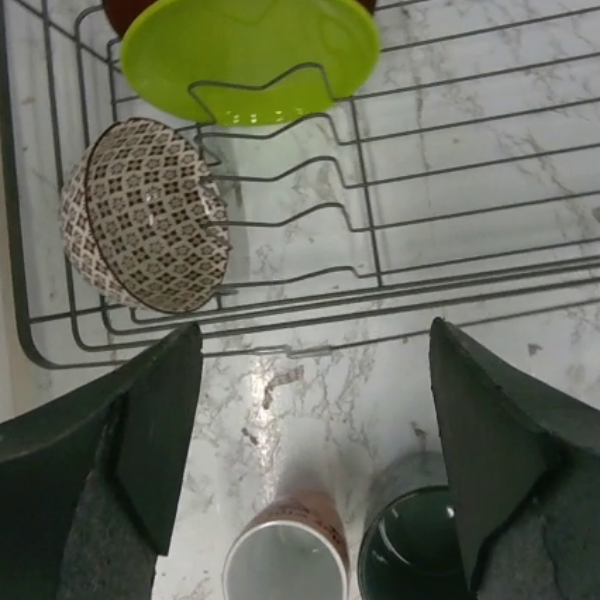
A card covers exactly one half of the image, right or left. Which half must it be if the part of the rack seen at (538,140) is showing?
left

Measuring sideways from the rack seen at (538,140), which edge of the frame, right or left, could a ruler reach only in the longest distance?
left

